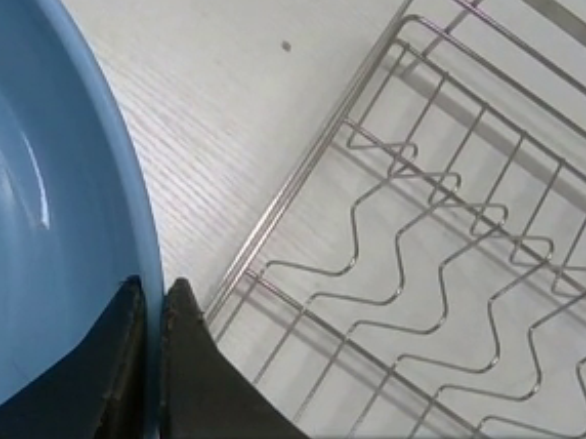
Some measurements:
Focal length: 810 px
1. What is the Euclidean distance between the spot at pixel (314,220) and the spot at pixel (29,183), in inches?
about 12.9 in
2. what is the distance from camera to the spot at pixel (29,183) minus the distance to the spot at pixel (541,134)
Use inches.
about -14.5 in
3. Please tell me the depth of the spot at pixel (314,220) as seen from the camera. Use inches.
about 19.2 in
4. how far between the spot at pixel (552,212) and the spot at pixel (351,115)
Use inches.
about 5.6 in
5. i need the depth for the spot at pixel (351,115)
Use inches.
about 19.9 in
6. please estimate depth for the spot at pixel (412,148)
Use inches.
about 20.1 in
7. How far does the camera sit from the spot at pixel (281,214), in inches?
about 19.0 in
